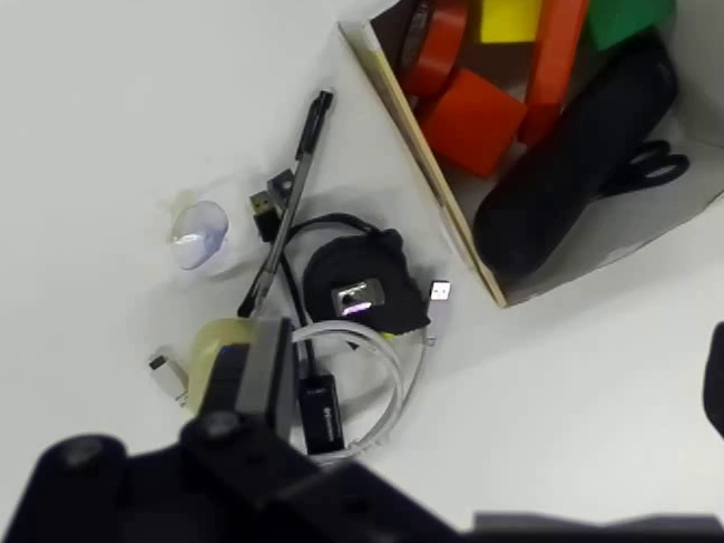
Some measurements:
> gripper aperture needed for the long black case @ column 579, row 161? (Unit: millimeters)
45 millimeters
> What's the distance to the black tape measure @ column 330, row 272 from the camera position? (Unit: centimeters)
47.9 centimeters
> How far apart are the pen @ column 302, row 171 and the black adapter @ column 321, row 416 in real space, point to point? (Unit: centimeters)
16.9 centimeters
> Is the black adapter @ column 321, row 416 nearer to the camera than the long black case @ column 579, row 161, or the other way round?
the long black case
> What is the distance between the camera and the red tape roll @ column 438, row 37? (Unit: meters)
0.409 meters
